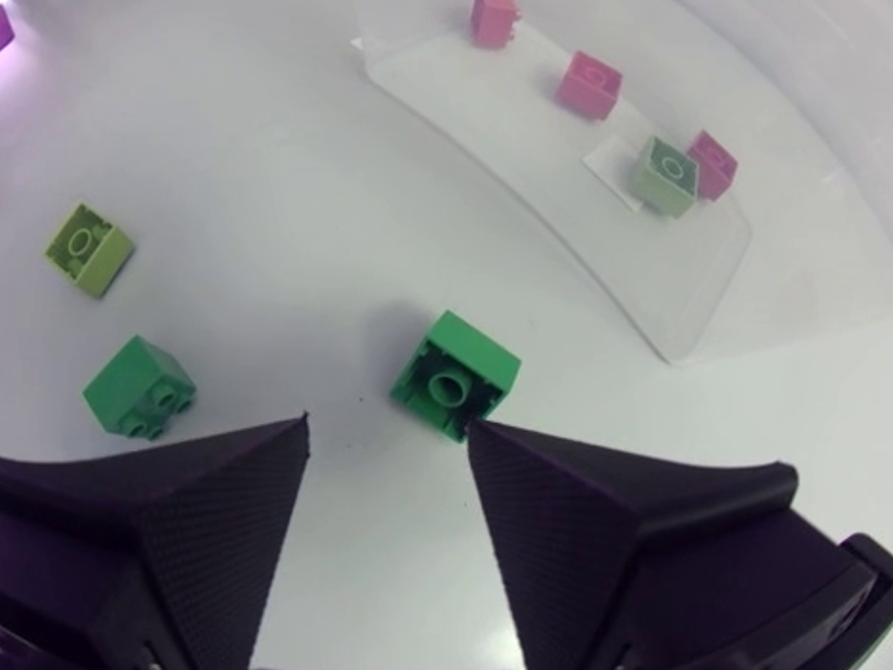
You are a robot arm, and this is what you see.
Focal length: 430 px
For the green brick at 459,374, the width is 3.2 cm.
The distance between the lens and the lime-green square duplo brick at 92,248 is 15.6 cm.
